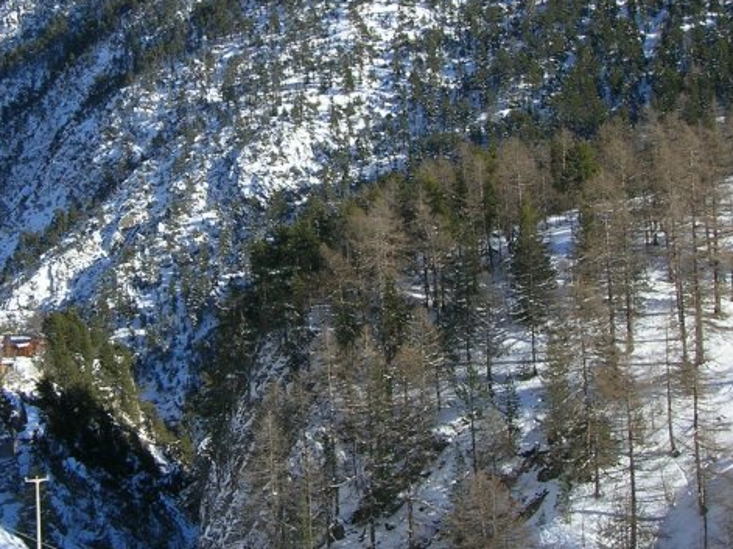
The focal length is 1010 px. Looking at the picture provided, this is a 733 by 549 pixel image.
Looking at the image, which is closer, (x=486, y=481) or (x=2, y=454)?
(x=486, y=481)

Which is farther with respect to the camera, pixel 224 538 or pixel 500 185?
pixel 500 185

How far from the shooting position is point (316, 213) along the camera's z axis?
259 feet

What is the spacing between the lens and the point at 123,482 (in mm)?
73666

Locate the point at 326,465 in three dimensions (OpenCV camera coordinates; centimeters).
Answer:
(-241, 1059, 5767)

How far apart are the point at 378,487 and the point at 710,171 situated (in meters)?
26.6

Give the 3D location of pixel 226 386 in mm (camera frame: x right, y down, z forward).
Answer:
(-10411, 8250, 74727)

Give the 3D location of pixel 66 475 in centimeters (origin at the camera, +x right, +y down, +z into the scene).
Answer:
(-2083, 1396, 6914)

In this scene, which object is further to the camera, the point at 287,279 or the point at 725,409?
the point at 287,279

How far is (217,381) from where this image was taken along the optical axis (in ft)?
256

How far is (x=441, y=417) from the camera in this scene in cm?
5722

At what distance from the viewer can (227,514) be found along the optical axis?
6048 centimetres

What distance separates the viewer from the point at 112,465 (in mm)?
74239

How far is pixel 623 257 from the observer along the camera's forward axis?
55728 mm

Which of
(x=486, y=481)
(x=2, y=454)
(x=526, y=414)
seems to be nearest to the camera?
(x=486, y=481)

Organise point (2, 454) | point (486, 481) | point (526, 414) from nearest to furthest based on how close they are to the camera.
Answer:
point (486, 481), point (526, 414), point (2, 454)

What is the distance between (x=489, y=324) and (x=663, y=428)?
1039 centimetres

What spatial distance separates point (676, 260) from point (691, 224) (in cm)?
267

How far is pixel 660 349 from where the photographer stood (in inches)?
2252

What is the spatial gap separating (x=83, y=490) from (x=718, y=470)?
4153 centimetres

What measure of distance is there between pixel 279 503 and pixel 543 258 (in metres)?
20.3

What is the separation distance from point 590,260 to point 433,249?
11007 mm

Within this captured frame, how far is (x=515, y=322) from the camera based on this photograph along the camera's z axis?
61.3 m
